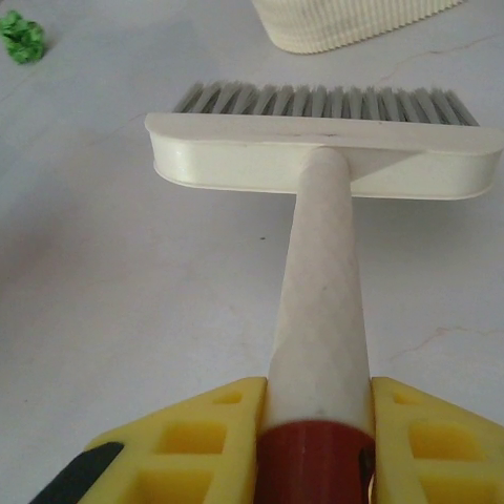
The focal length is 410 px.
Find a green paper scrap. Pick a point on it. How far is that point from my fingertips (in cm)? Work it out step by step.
Where the fingertips would meet: pixel (316, 399), depth ≈ 9.4 cm
Green paper scrap: pixel (22, 36), depth ≈ 47.4 cm
Forward = object depth − fingertip depth = 47.4 − 9.4 = 38.0 cm
Right of the fingertips ≈ -33.6 cm
Down from the fingertips ≈ -28.4 cm
Straight-line distance = √(forward² + right² + down²) = √(38.0² + (-33.6)² + (-28.4)²) = 58.1 cm
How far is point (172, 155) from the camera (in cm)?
17.1
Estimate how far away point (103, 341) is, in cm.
26.3
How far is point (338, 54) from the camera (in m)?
0.332
